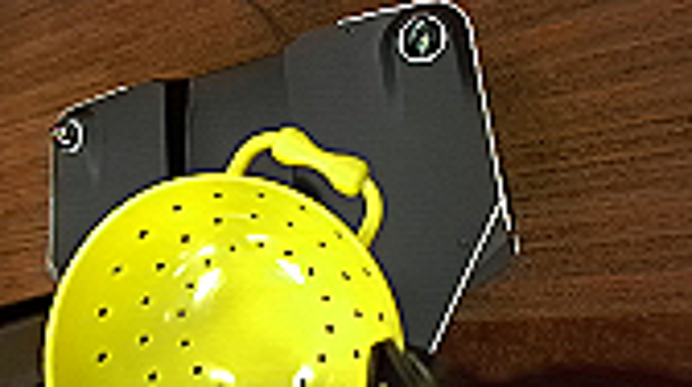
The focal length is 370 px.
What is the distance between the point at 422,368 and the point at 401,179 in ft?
1.038

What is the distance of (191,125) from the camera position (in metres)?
0.569

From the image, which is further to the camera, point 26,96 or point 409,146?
point 26,96

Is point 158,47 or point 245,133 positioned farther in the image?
point 158,47

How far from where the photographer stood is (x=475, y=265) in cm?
38.1

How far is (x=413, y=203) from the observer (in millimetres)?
404

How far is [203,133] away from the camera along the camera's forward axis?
56.0 cm

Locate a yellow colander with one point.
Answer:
(220, 290)

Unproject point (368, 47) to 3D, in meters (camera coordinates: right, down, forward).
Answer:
(0.028, -0.173, 0.440)

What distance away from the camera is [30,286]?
937mm

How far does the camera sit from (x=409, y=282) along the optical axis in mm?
393

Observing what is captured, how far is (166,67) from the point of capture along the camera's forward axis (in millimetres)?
693

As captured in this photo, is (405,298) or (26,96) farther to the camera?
(26,96)

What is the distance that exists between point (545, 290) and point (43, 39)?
1156 mm

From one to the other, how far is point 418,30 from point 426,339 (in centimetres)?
33.2

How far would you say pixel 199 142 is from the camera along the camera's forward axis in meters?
0.559

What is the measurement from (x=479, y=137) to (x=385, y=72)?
13.1 cm

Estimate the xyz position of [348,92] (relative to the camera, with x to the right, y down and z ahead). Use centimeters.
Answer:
(0.3, -12.0, 44.3)
